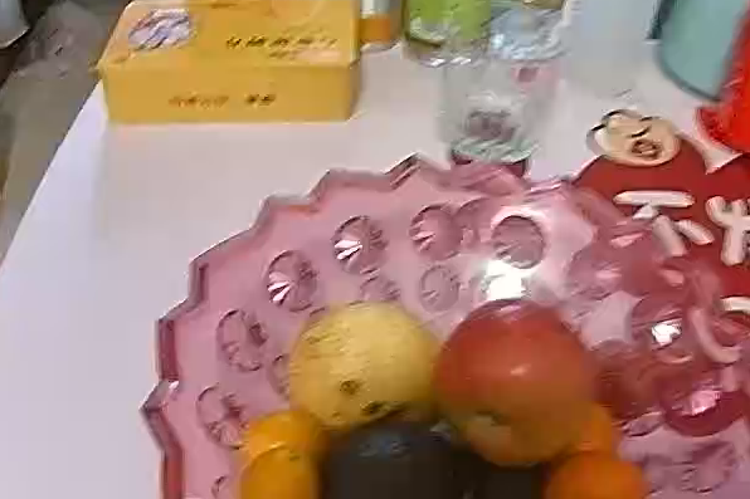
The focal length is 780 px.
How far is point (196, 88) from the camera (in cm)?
49.1
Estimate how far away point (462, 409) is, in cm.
31.0
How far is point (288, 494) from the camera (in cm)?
27.6
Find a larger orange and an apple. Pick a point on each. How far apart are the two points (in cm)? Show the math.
Larger orange: at (592, 490), depth ≈ 30.9 cm
Apple: at (515, 377), depth ≈ 30.0 cm
Difference across the image ≈ 5.7 cm
Depth difference = 30.9 - 30.0 = 0.9 cm
Straight-line distance = sqrt(difference across the image^2 + depth difference^2) = sqrt(5.7^2 + 0.9^2) = 5.8 cm
